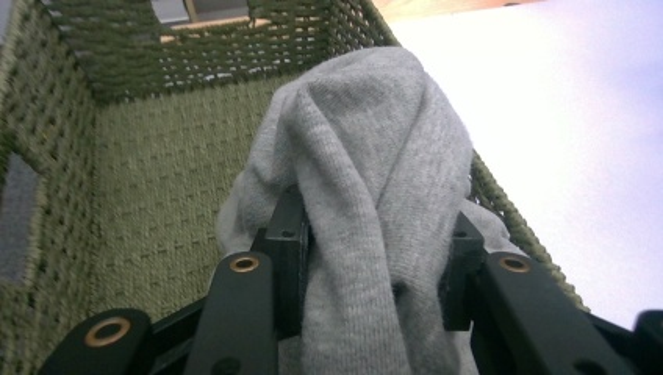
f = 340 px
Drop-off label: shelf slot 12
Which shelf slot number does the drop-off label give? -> Slot 12
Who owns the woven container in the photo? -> The photo can't show who owns it.
distance from the point at x=155, y=197 to the grey cloth at x=368, y=188 in mm? -> Approximately 265 mm
Which is farther out, the grey cloth at x=368, y=188 or the point at x=560, y=139? -> The point at x=560, y=139
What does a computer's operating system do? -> It manages the computer's hardware and lets other programs run.
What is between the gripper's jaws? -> A piece of grey fabric is between the jaws.
The point at x=546, y=219 is how far from the camera in mm? -> Approximately 317 mm
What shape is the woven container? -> It is a rectangular box shape with an open top.
How far away from the viewer does the point at x=621, y=203 sit in mm? -> Approximately 332 mm
